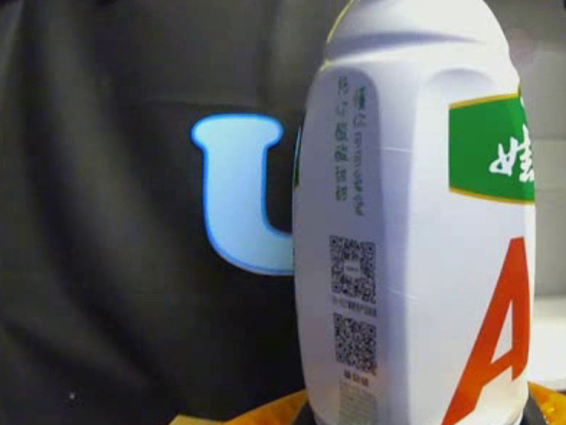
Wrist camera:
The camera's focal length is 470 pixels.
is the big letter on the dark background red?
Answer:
no, it's light blue
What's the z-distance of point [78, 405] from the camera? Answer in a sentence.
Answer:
I'd estimate 0.852 m.
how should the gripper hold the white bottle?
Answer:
grip it around the middle with gentle, even pressure so the plastic doesn't get squashed.
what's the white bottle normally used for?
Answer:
holding a drink
